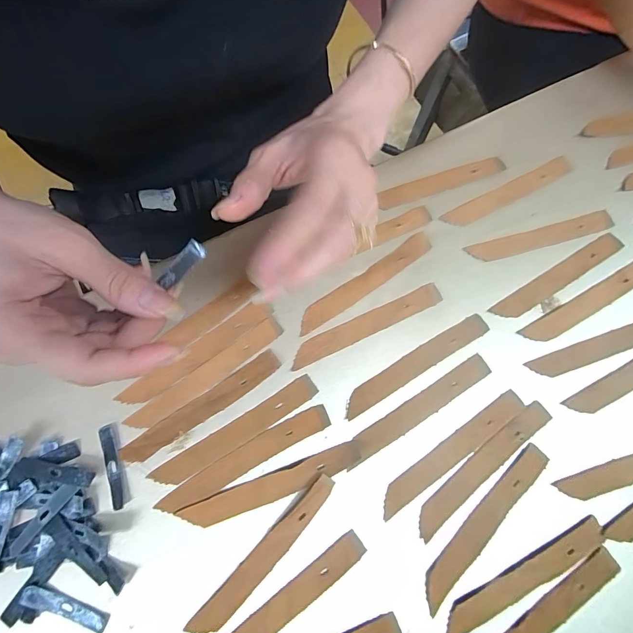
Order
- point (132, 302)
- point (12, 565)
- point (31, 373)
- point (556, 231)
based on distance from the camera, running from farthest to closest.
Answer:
1. point (556, 231)
2. point (31, 373)
3. point (12, 565)
4. point (132, 302)

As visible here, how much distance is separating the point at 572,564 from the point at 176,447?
0.269m

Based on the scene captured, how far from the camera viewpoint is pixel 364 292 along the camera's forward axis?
0.932 ft

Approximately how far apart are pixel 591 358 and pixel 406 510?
0.585ft

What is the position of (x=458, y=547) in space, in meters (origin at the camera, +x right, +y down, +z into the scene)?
(0.092, 0.149, 0.239)

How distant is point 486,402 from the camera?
266 mm

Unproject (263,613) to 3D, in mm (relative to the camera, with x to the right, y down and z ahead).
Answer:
(-33, 183, 225)

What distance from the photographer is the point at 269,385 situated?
0.263 metres

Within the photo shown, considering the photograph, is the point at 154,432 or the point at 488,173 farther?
the point at 488,173

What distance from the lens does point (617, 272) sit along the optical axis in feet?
0.967

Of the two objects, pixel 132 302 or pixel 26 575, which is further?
pixel 26 575

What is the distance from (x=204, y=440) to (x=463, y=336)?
0.203 meters

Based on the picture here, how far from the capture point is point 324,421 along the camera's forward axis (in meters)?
0.254

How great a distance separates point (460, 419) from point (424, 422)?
25 millimetres

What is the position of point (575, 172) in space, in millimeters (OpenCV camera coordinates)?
(227, -127, 321)

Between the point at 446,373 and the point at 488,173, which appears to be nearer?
the point at 446,373

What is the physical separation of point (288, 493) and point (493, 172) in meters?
0.304

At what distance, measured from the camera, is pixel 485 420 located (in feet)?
0.855

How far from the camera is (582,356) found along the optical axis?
0.277 metres

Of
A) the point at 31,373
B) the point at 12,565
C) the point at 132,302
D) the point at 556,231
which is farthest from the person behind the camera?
the point at 556,231

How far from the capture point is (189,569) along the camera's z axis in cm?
23.0

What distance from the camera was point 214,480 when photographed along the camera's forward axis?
0.244m

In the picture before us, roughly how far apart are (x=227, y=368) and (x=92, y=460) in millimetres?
106
